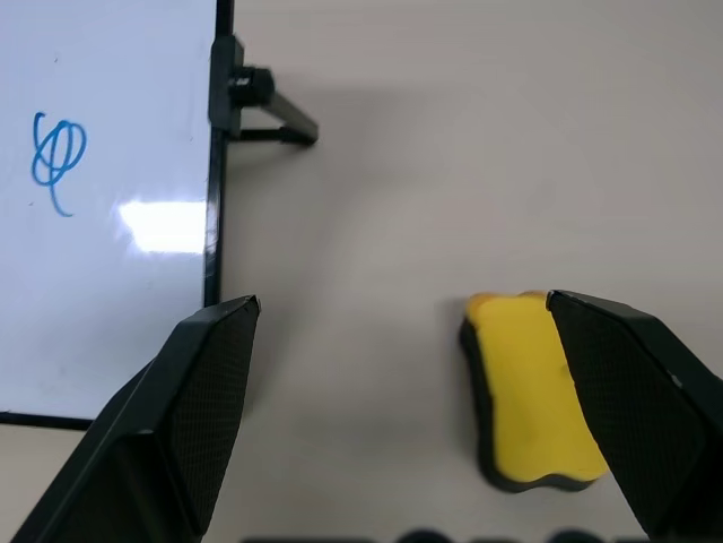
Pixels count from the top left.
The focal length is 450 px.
what is distance of point x=29, y=93 to the camera approximately 16.3 centimetres
what is distance of point x=176, y=274 to the camera approximately 16.0 centimetres
what is distance of point x=598, y=397 to the camera approximately 8.3 centimetres
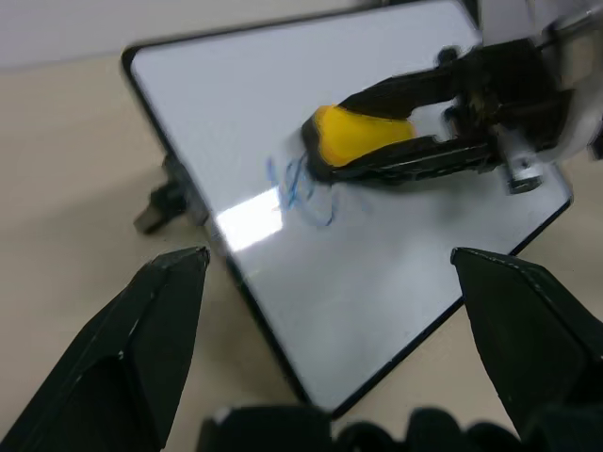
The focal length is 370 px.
what is distance of the blue drawings at x=303, y=188 to the camera approximately 19.7 centimetres
what is distance of point x=424, y=100 to the camera approximately 19.4 centimetres
what is distance of point x=334, y=403 to the camera approximately 17.3 centimetres
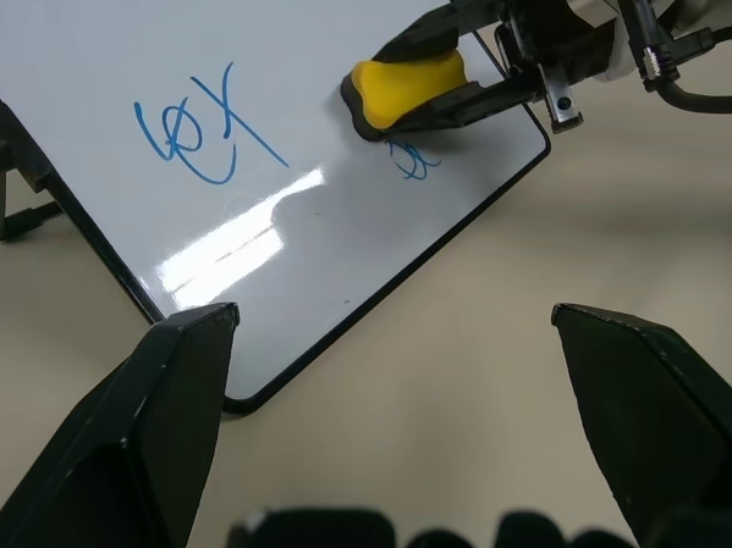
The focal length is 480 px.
what is distance of point x=315, y=208 to the camera approximately 21.8 centimetres
what is distance of the eraser at x=406, y=90 to the camera approximately 23.8 centimetres
what is distance of the blue drawings at x=197, y=134 to the camera approximately 19.9 centimetres
